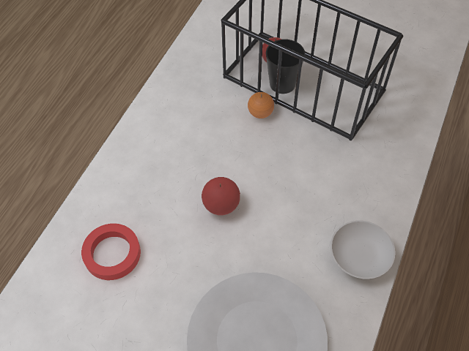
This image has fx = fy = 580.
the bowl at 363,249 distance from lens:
114.7 centimeters
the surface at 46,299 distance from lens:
110.1 centimeters
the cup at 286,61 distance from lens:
136.7 centimeters
